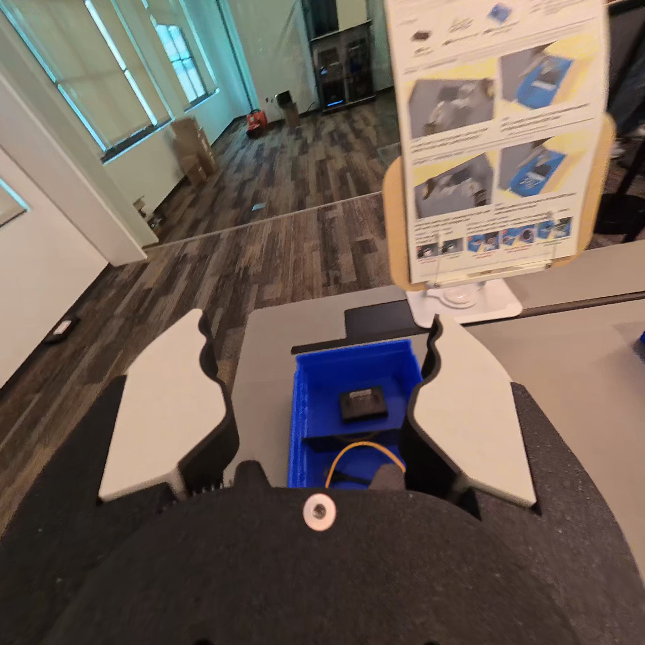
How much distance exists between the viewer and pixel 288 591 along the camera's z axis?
0.133ft

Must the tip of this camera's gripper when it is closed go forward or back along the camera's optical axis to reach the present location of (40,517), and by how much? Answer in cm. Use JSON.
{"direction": "back", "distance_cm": 9.3}

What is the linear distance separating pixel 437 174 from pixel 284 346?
0.468 metres

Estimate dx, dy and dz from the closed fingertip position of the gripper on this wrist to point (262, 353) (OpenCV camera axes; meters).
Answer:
(-0.147, 0.085, 0.521)

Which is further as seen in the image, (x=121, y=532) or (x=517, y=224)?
(x=517, y=224)

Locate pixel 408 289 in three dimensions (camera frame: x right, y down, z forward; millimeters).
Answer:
(167, -64, 527)

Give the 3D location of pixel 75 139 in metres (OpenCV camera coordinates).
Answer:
(-2.209, -1.635, 2.423)

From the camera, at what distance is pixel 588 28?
1.217 feet

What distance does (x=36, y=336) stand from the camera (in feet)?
7.069

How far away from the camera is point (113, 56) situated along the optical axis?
3646 mm

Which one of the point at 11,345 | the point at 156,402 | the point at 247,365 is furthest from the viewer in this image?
the point at 11,345

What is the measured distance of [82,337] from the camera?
85.78 inches

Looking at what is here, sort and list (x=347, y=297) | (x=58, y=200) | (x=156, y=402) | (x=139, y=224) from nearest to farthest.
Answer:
(x=156, y=402)
(x=347, y=297)
(x=58, y=200)
(x=139, y=224)

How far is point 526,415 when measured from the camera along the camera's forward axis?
0.074m

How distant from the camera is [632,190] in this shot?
6.129 feet

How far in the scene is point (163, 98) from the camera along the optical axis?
457.8 centimetres

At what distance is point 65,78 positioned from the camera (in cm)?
290.5

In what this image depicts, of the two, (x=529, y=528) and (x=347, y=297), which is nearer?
(x=529, y=528)

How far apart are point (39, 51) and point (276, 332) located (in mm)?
4313

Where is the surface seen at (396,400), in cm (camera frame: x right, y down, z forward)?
(14.2, 14.9, 51.6)

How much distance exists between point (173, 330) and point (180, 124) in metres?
5.543

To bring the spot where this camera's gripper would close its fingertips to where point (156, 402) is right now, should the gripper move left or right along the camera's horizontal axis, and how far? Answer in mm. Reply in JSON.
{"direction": "left", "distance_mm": 45}

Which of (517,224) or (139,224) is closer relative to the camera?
(517,224)

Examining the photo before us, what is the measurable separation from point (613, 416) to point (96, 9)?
20.245ft

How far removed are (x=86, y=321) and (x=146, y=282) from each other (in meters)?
0.571

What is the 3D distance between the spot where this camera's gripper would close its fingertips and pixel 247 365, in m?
0.548

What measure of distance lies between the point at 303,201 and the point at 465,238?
2.857 m
